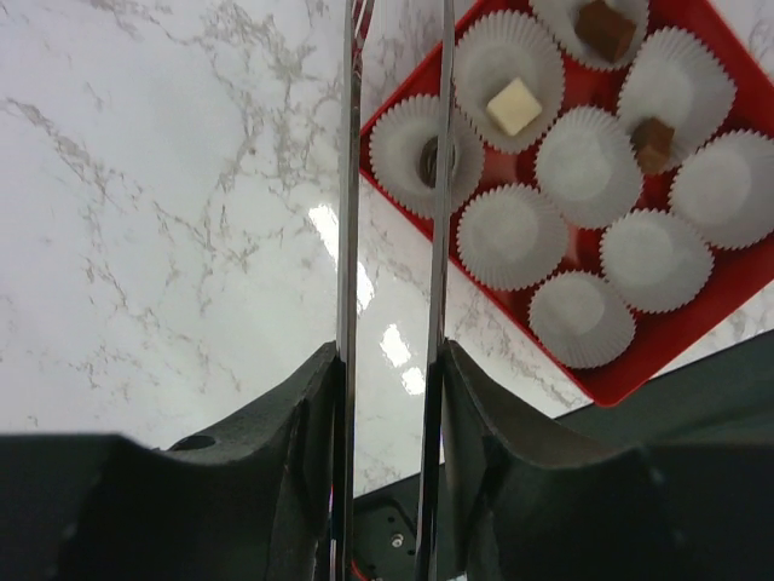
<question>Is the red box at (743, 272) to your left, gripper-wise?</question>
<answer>Nope</answer>
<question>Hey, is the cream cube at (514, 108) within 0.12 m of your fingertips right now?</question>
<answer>Nope</answer>
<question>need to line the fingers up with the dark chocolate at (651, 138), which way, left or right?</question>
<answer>right</answer>
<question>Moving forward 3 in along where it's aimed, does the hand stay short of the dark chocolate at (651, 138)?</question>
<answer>Yep</answer>
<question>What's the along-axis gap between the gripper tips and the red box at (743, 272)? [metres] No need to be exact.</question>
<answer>0.13</answer>
